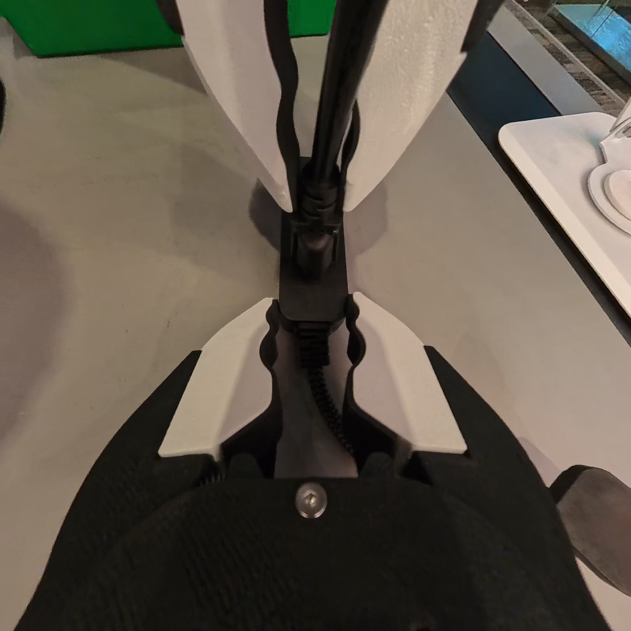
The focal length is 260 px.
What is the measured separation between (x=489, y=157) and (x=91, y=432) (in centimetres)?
35.0

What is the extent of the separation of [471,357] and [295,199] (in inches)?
5.66

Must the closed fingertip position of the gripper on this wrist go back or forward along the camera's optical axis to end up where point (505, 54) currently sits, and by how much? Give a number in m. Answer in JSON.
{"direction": "forward", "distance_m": 0.164}

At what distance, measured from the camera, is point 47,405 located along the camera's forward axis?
0.131 metres

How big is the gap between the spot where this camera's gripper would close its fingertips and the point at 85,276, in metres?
0.136

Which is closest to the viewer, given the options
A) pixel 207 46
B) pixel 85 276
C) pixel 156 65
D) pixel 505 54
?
pixel 207 46

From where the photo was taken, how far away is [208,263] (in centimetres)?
16.9

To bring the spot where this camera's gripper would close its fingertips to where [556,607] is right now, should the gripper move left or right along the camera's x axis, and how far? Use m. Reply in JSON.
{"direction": "right", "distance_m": 0.038}

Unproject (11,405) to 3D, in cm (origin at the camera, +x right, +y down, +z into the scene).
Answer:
(-14.9, 4.4, 12.9)

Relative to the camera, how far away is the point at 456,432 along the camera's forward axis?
6.7cm

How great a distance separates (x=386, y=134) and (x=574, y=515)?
0.159 meters

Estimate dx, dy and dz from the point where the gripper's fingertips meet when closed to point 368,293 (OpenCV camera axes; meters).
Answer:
(0.036, -0.008, 0.030)

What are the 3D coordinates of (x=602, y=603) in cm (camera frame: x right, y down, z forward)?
(13.9, 14.0, 12.8)

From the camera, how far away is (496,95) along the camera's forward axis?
27.5 cm

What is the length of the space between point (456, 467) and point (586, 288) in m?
0.227

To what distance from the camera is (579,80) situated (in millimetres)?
1808

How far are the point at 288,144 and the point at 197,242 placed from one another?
10.9 cm

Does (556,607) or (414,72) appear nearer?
(556,607)

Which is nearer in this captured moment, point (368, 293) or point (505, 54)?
point (368, 293)

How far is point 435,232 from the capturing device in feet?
0.657

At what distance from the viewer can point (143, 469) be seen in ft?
0.193

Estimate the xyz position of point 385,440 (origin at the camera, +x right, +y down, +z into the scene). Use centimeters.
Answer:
(1.7, 3.1, 6.6)

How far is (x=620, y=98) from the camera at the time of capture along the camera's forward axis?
1.788 m

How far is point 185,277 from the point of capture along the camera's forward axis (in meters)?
0.164

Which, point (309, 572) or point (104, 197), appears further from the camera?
point (104, 197)

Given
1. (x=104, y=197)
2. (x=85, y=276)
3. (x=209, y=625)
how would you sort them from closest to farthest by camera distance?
1. (x=209, y=625)
2. (x=85, y=276)
3. (x=104, y=197)

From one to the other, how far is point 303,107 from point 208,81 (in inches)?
7.96
